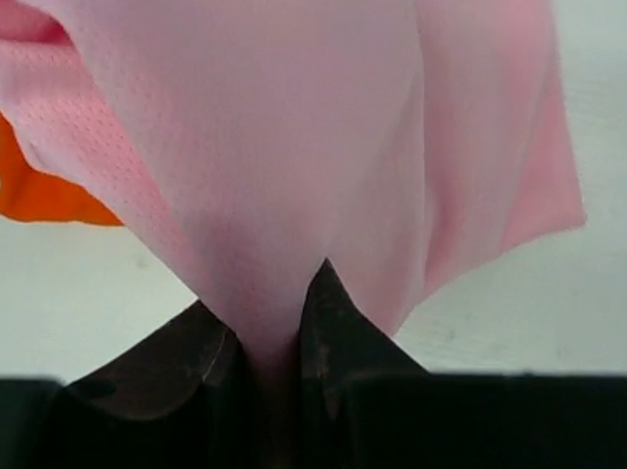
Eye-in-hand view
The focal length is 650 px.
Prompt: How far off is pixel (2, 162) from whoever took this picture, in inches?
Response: 12.6 inches.

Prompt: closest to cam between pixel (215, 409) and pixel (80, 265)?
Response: Pixel (215, 409).

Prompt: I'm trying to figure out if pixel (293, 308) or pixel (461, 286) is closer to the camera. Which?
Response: Pixel (293, 308).

